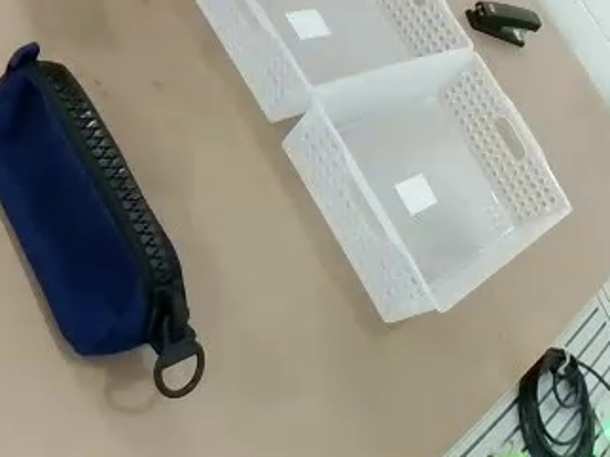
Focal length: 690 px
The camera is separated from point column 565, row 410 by 0.936 m.
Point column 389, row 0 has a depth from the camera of 0.801 m.
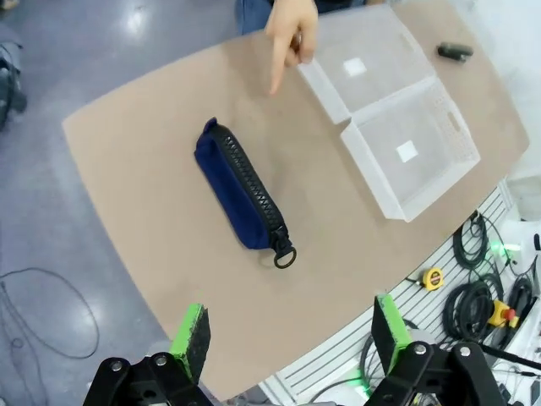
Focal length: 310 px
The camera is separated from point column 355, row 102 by 0.591 m.
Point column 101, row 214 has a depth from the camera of 0.464 m.
